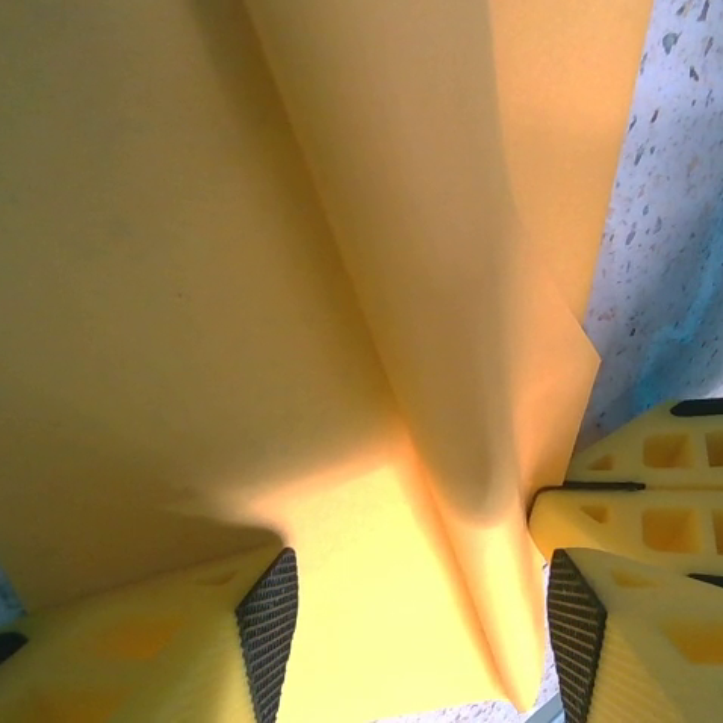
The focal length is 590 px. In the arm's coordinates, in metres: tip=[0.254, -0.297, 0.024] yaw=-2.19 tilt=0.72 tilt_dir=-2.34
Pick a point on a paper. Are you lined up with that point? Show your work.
Paper: pixel (155, 301)
Spot straight below the gripper: (371, 528)
Offset right in the image ≈ -0.024 m
Offset up in the image ≈ 0.052 m
Image right, in the arm's axes = (cos(yaw), sin(yaw)) = (cos(-2.19), sin(-2.19)) = (-0.580, -0.814)
Image up, in the arm's axes = (-sin(yaw), cos(yaw)) = (0.814, -0.580)
Move = offset right * image right + offset up * image up = -0.024 * (-0.580, -0.814) + 0.052 * (0.814, -0.580) = (0.056, -0.011) m
New position = tip + move = (0.254, -0.297) + (0.056, -0.011) = (0.310, -0.308) m
Length of the move = sqrt(0.056^2 + (-0.011)^2) = 0.057 m
Lined up (within 0.02 m)? 0.057 >= 0.02, so no
